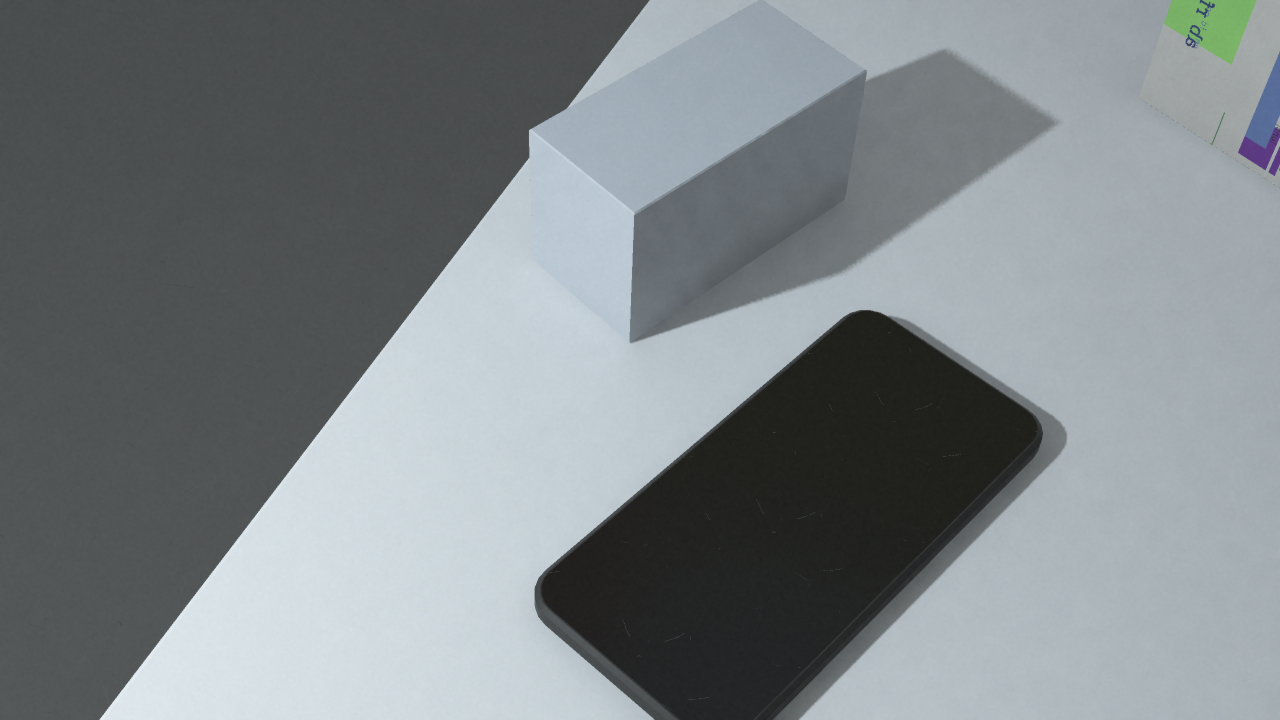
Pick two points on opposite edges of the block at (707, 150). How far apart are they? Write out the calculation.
Real span ≈ 12.0 cm
Edges: (538, 263), (847, 57)
Span in pixels = √((847 − 538)² + (263 − 57)²) = 371 px
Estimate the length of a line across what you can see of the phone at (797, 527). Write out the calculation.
Real span ≈ 7.5 cm
Edges: (705, 435), (880, 610)
Span in pixels = √((880 − 705)² + (610 − 435)²) = 247 px
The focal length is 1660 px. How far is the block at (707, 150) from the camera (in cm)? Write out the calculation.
Distance = focal length × real span ÷ span in pixels = 1660 × 12.0 ÷ 371 = 53.7 cm
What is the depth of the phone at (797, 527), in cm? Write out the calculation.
Distance = focal length × real span ÷ span in pixels = 1660 × 7.5 ÷ 247 = 50.4 cm
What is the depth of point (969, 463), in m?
0.49
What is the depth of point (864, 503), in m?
0.48
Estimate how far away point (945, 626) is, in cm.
46.7
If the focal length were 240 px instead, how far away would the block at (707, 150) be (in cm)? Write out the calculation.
Distance = focal length × real span ÷ span in pixels = 240 × 12.0 ÷ 371 = 7.8 cm
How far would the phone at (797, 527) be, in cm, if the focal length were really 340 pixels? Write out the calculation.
Distance = focal length × real span ÷ span in pixels = 340 × 7.5 ÷ 247 = 10.3 cm
